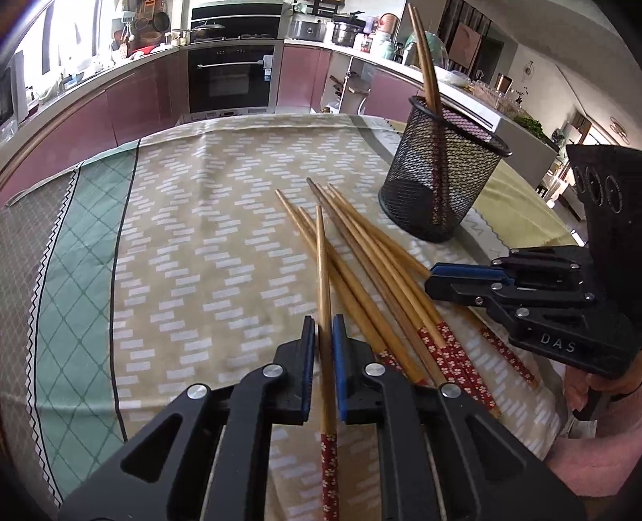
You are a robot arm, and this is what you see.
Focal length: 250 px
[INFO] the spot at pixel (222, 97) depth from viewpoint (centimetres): 175
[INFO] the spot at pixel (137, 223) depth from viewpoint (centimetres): 15
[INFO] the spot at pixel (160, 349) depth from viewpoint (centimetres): 10
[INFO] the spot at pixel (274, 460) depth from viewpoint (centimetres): 8
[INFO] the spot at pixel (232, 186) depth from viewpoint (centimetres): 19
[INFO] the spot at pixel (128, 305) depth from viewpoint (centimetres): 11
